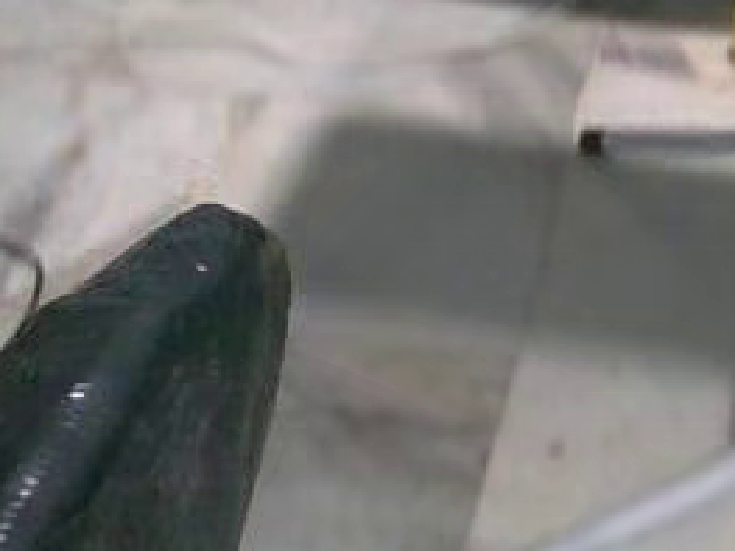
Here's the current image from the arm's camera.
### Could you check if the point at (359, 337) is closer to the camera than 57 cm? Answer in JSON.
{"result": false}

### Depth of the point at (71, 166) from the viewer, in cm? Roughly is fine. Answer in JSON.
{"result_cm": 120}

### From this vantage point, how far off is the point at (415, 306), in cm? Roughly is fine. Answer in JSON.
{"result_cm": 104}

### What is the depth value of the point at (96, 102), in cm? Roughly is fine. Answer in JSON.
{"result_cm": 126}

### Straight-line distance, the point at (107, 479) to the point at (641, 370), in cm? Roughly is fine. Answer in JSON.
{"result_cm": 93}

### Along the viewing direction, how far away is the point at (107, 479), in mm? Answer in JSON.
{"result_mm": 68}

